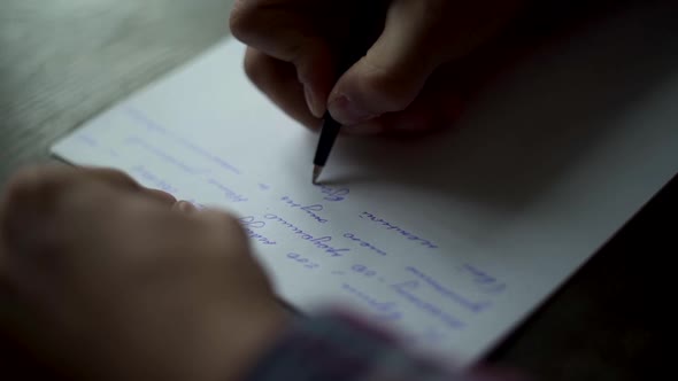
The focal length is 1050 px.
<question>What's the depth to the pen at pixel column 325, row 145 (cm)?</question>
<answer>41.0 cm</answer>
